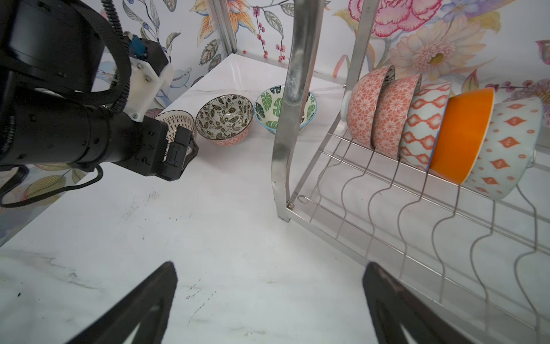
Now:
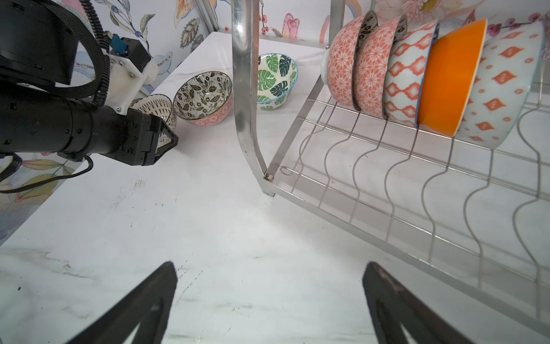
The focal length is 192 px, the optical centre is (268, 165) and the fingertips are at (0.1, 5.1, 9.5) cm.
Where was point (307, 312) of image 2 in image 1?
[318, 341]
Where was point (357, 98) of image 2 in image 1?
[374, 140]
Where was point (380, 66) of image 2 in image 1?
[400, 117]
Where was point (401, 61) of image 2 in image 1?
[419, 114]
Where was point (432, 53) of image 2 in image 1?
[447, 111]
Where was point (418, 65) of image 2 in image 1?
[434, 121]
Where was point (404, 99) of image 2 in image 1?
[419, 147]
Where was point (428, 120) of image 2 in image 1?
[439, 168]
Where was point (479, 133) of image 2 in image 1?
[484, 186]
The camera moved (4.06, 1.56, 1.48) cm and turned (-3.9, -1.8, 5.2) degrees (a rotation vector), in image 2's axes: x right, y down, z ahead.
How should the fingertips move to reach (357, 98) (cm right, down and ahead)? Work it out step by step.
In image 1: (374, 140)
Lens distortion: small
With the camera's turn undone = (374, 140) rotated by (3.9, 1.8, -5.2) degrees = (380, 116)
Parallax in x = 380 - 357 = 23 px
Pixels from centre = 380 - 268 = 112 px
Depth = (focal length · move right - pixels from centre · move ahead) / parallax = (192 · 4.06 - 112 · 1.48) / 23 = (779.52 - 165.76) / 23 = 613.76 / 23 = 26.7 cm
Right of the camera ≈ 12.4 cm
Down from the camera ≈ -8.6 cm
From the fingertips = (right, down, depth) - fingertips = (12.4, -8.6, 26.7) - (0.1, 5.1, 9.5) = (12.3, -13.7, 17.2) cm
Is that point where the fingertips would close? no
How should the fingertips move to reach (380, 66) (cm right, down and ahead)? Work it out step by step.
In image 1: (400, 117)
Lens distortion: small
With the camera's turn undone = (400, 117) rotated by (3.9, 1.8, -5.2) degrees = (406, 89)
Parallax in x = 406 - 380 = 26 px
Pixels from centre = 406 - 268 = 138 px
Depth = (focal length · move right - pixels from centre · move ahead) / parallax = (192 · 4.06 - 138 · 1.48) / 26 = (779.52 - 204.24) / 26 = 575.28 / 26 = 22.1 cm
Right of the camera ≈ 12.9 cm
Down from the camera ≈ -10.6 cm
From the fingertips = (right, down, depth) - fingertips = (12.9, -10.6, 22.1) - (0.1, 5.1, 9.5) = (12.8, -15.7, 12.6) cm
Is that point where the fingertips would close? no
